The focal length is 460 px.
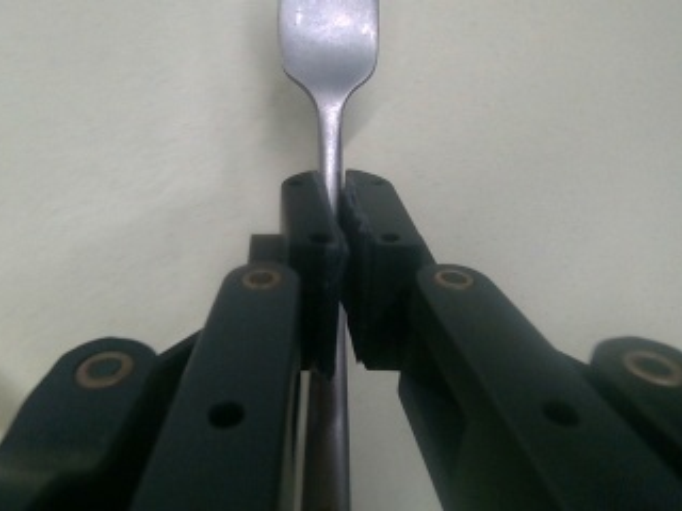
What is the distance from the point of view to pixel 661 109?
16.3 centimetres

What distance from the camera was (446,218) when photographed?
13.8 centimetres

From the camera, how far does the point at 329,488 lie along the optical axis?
0.296ft

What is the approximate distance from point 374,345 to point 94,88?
0.317 ft

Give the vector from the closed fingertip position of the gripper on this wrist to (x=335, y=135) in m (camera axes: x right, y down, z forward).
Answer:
(0.003, -0.025, 0.006)

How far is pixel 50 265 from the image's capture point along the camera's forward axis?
0.359ft

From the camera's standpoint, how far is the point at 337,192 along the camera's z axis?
111 mm

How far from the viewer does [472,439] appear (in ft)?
0.203

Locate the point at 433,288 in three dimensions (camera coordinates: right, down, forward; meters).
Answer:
(0.015, 0.005, 0.078)

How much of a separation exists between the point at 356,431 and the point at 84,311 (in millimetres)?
79

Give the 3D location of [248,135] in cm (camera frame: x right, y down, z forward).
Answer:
(-2.5, -3.3, 12.5)

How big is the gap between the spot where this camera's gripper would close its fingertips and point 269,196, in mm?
25

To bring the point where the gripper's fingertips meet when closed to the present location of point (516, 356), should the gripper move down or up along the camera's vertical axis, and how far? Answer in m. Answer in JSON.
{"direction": "down", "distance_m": 0.018}

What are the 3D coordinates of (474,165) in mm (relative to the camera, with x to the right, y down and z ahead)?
(39, -27, 142)

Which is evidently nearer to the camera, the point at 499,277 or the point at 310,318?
the point at 310,318

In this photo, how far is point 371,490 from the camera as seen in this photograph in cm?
12.9

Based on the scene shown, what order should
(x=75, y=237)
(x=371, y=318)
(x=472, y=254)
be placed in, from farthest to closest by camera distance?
(x=472, y=254) → (x=75, y=237) → (x=371, y=318)

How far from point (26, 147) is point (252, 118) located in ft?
0.191

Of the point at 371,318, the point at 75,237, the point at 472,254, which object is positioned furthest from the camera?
the point at 472,254

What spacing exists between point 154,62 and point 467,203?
0.316 ft

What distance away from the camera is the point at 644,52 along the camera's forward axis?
16.3cm

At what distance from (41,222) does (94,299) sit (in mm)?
23

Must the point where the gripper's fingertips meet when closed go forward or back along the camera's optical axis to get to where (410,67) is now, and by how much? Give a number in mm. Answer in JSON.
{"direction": "forward", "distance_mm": 31}

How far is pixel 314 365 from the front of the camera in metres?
0.091

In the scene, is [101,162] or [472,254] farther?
[472,254]

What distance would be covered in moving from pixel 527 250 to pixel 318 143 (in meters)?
0.072

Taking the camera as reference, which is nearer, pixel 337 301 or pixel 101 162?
pixel 337 301
